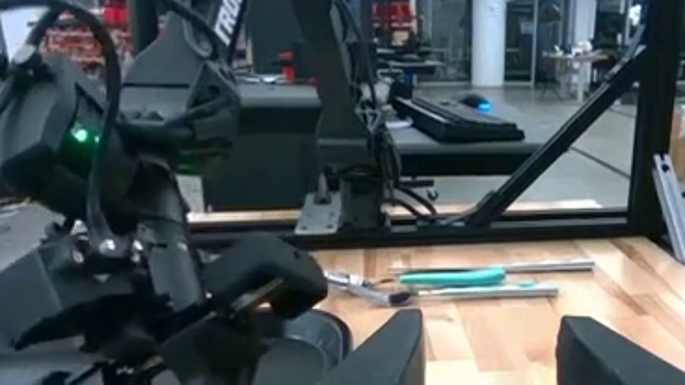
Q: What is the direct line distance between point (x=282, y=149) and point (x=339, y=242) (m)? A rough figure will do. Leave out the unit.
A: 0.34
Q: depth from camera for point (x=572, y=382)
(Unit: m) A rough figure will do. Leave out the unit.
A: 0.09
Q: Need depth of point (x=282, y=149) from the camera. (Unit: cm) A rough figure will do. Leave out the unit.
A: 102
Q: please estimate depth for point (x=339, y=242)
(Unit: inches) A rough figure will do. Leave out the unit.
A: 28
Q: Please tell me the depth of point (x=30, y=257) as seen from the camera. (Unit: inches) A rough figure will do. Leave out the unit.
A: 13
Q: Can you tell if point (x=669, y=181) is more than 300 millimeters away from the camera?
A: Yes.
